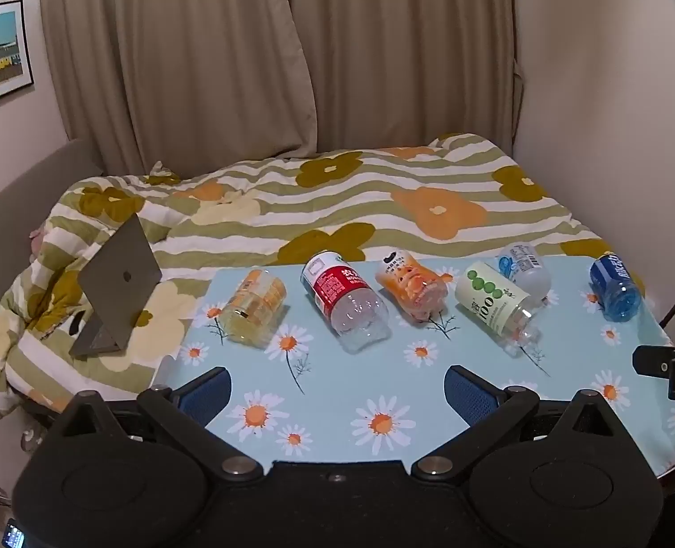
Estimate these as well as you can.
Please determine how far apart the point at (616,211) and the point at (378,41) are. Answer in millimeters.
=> Close to 1121 mm.
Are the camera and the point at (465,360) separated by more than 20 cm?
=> yes
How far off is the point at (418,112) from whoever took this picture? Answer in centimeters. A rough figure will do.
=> Looks like 139 cm.
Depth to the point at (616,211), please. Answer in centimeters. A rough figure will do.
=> Roughly 76 cm.
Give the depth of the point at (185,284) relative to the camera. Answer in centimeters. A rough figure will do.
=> Estimated at 81 cm.
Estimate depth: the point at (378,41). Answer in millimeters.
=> Around 1152 mm.
